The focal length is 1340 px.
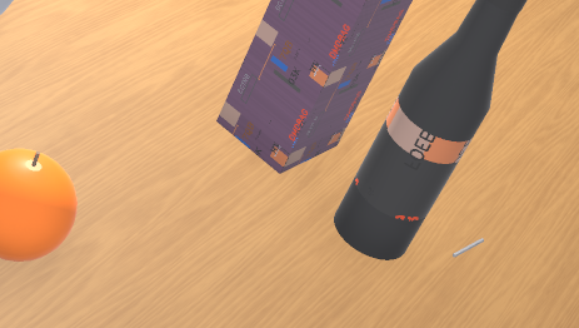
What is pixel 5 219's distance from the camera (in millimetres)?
794

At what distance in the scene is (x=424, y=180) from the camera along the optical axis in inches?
37.15

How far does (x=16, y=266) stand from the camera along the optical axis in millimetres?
835

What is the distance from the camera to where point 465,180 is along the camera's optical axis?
3.667 ft

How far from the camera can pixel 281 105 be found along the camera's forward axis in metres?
1.000

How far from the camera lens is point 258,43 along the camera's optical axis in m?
0.997

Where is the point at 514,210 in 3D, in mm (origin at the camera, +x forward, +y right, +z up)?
(1111, 186, -39)

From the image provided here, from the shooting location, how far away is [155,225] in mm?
917

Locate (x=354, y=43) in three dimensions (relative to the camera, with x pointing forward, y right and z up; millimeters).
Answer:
(966, 47, 87)

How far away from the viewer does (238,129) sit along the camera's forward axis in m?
1.031

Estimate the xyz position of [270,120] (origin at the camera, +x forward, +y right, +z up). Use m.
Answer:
(1.011, -0.014, 0.032)

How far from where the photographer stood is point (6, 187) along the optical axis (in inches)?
31.34
